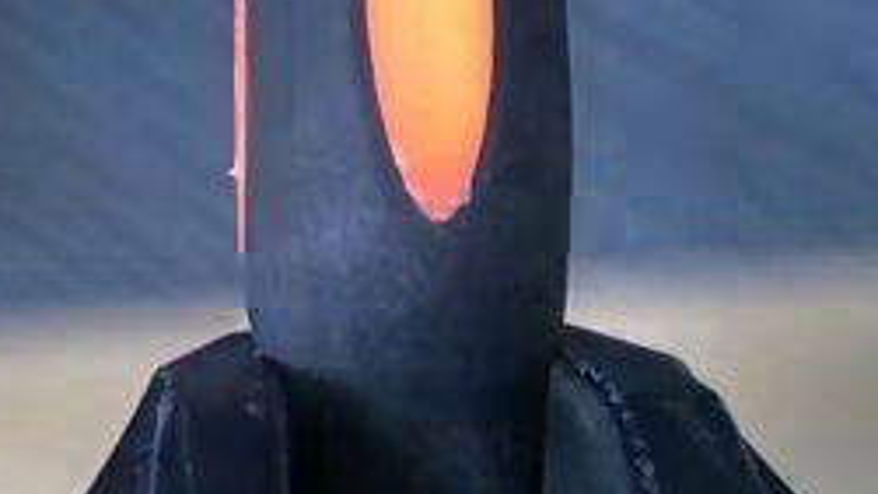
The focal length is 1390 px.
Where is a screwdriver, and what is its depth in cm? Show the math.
Position in the image: (404, 40)
Endpoints: (264, 355), (550, 355)
Apparent span = 550 - 264 = 286 px
Physical span ≈ 1.9 cm
Depth = focal length · physical span / apparent span = 1390 · 1.9 / 286 = 9.2 cm
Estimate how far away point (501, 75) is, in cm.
9.4
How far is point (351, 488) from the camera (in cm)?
8.9
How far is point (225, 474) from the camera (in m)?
0.079
